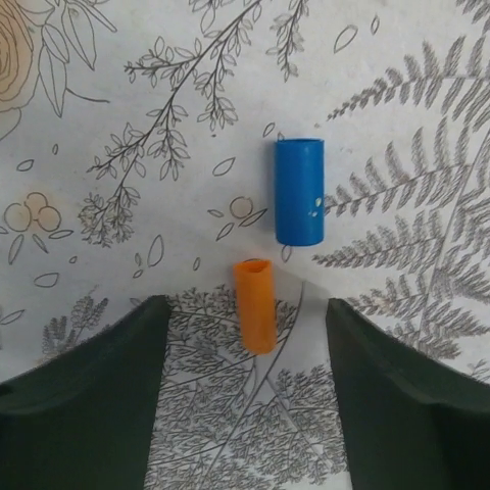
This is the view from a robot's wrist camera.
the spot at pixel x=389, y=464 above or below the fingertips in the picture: Below
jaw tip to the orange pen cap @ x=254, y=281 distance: 13mm
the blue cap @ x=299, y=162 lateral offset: Right by 15mm
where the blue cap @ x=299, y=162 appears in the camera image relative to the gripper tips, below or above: Above
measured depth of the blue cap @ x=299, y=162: 126mm
